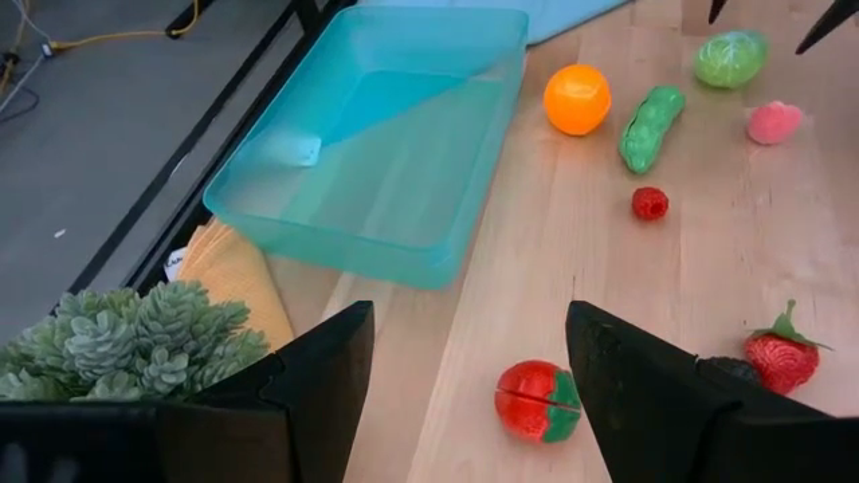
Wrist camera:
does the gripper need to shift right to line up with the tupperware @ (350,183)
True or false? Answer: false
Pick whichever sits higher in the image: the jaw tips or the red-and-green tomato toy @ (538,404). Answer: the jaw tips
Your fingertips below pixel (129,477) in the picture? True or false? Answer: false
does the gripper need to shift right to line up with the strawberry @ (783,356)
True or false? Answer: true
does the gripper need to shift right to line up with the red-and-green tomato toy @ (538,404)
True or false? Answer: true
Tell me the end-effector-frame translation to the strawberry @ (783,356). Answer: 176 mm to the right, 78 mm down and 100 mm forward
